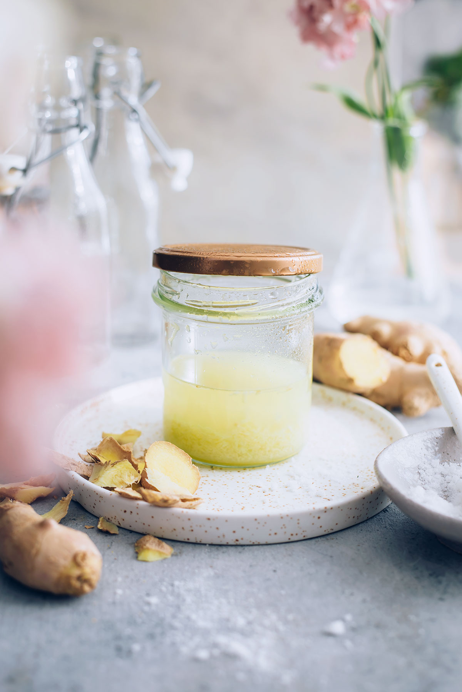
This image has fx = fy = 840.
Between the glass vase and the glass jar, the bigger item is the glass vase.
The object referred to as the glass jar rim is roughly 0.085 meters long.
The glass vase is approximately 0.072 meters in width.
Measured end to end, the copper jar lid seen at <237, 259> is approximately 0.079 meters.
For the ginger root seen at <385, 393> versus the glass jar rim, the deeper object is the ginger root.
The physical width of the glass jar comes out to 0.075 meters.
